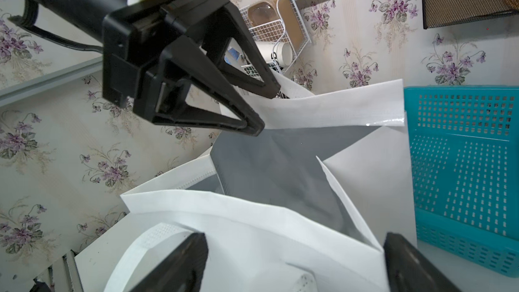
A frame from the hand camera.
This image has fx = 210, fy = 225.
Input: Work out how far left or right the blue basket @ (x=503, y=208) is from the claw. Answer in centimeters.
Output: From here, 33.7 cm right.
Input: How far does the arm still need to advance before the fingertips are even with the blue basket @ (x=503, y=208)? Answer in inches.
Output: Looks like 7.3 in.
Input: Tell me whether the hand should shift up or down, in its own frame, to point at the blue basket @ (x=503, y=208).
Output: It's down.
